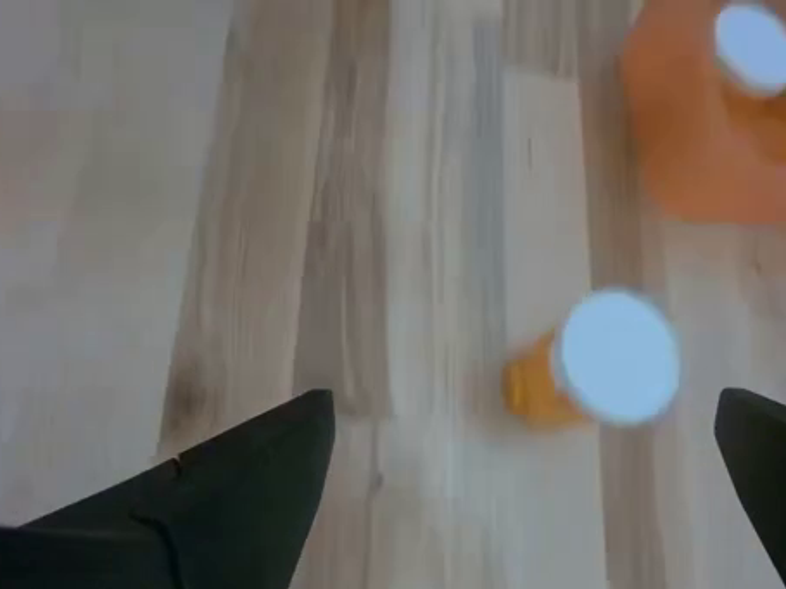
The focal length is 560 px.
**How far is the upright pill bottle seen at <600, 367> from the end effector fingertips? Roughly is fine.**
roughly 0.08 m

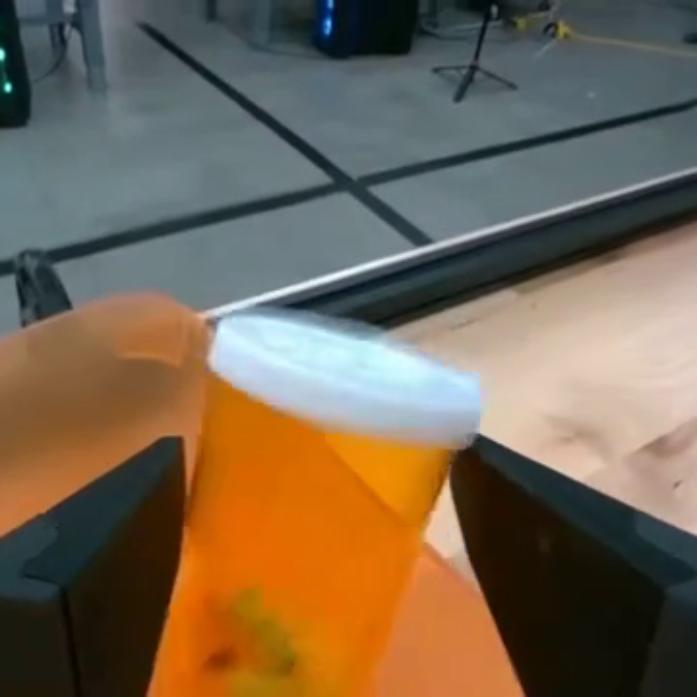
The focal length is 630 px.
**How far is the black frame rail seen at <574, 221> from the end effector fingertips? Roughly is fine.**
roughly 0.27 m

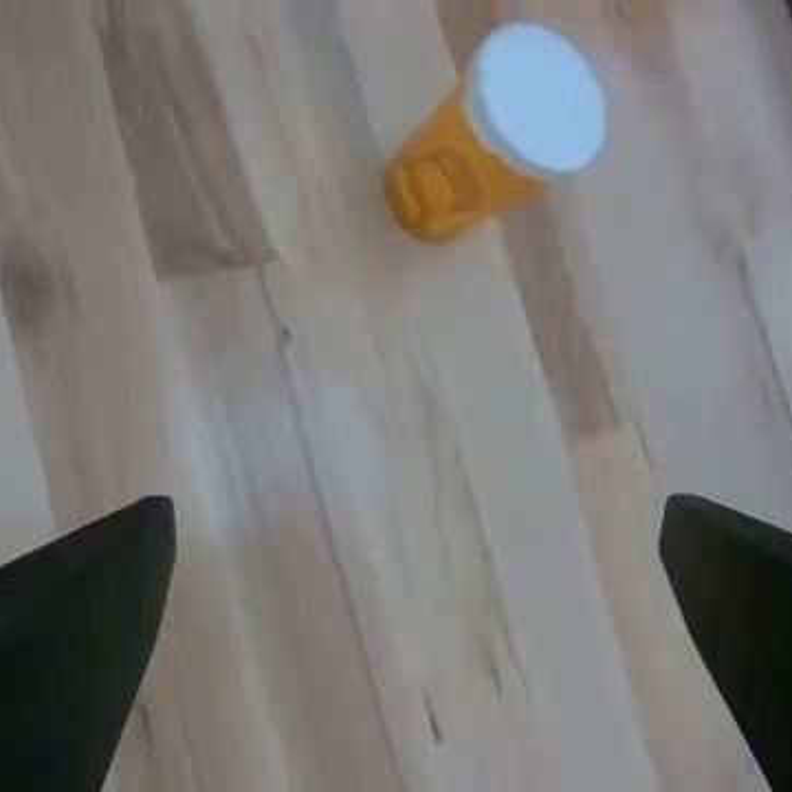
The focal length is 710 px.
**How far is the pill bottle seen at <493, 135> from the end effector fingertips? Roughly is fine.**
roughly 0.13 m

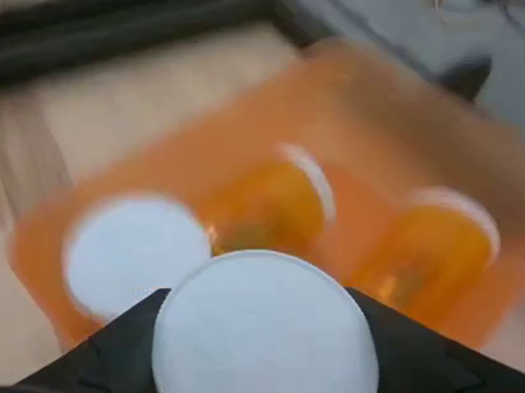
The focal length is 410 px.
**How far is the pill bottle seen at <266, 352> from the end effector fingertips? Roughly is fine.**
roughly 0.03 m

